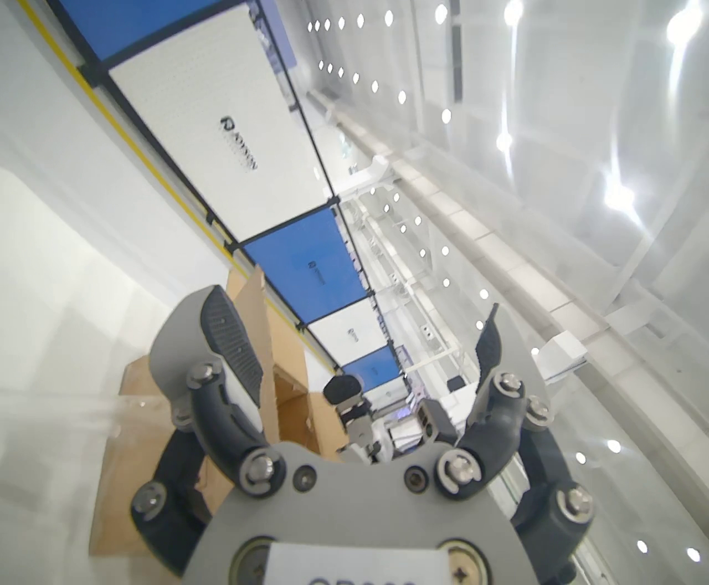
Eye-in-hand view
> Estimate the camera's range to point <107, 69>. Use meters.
I'd estimate 1.433 meters.
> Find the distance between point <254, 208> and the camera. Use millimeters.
Roughly 2328 millimeters from the viewpoint.
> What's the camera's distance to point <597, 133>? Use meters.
Around 3.584 meters.
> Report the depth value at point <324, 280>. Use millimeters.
It's roughly 3165 millimeters from the lens.
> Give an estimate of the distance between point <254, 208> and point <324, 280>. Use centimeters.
I'd say 115.3 centimeters.
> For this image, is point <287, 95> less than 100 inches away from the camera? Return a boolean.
true
